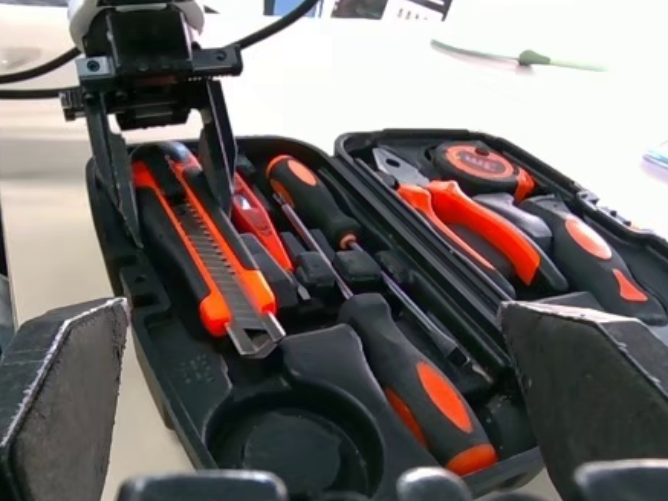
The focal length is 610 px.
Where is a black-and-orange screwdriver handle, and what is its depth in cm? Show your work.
Position in the image: (427, 402)
Endpoints: (347, 303), (481, 468)
Apparent size = √((481 − 347)² + (468 − 303)²) = 213 px
True size ≈ 8.3 cm
Distance = focal length × true size / apparent size = 610 × 8.3 / 213 = 23.8 cm
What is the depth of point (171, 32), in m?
0.255
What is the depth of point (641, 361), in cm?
6.8
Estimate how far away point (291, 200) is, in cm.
32.7
